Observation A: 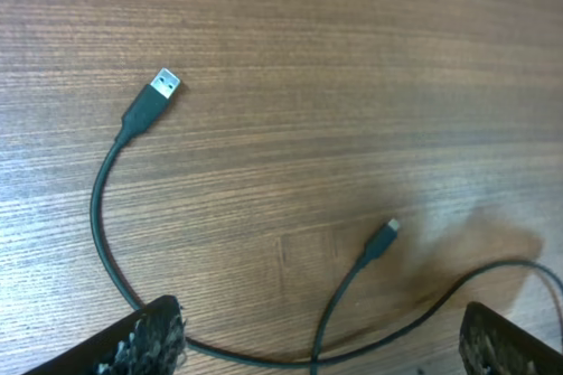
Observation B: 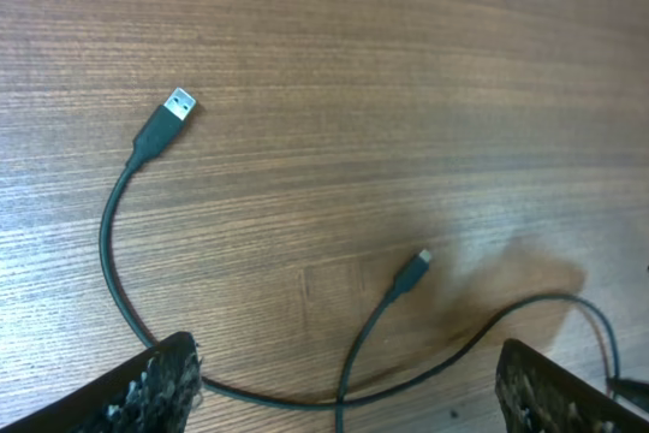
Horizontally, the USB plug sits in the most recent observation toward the left.
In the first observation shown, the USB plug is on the left.
